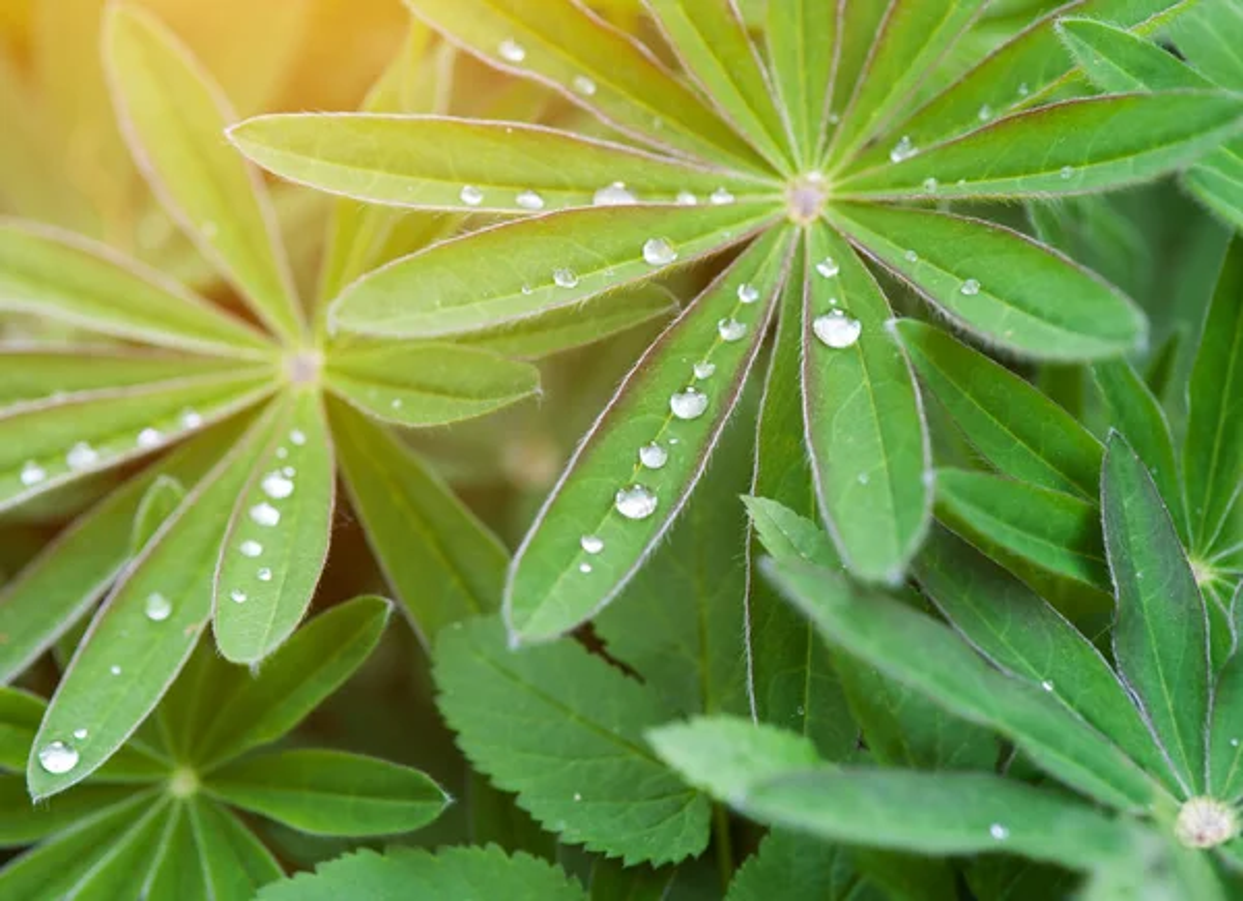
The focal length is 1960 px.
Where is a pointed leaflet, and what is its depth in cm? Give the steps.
Position in the image: (467, 164)
Endpoints: (235, 143), (777, 189)
Span in the image = √((777 - 235)² + (189 - 143)²) = 544 px
Actual span ≈ 7.0 cm
Distance from the camera = focal length · actual span / span in the image = 1960 · 7.0 / 544 = 25.2 cm
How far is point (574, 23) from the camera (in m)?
0.265
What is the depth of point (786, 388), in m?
0.250
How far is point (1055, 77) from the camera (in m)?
0.250
